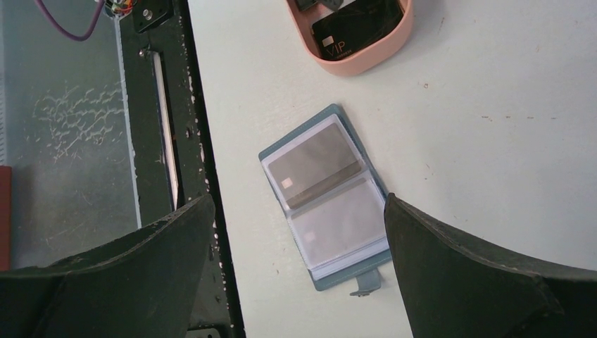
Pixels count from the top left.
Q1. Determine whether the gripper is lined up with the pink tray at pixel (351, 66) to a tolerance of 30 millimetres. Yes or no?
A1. No.

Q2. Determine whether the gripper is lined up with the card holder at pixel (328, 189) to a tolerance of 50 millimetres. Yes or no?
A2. No.

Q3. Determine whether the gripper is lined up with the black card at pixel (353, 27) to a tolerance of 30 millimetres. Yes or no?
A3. No.

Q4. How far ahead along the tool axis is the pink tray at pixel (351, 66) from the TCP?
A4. Approximately 17.6 centimetres.

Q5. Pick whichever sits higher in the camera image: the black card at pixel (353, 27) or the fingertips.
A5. The black card at pixel (353, 27) is higher in the camera image.

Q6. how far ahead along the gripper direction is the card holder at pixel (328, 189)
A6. It's 8.9 centimetres.

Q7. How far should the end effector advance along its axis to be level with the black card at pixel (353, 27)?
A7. Approx. 21.9 centimetres.

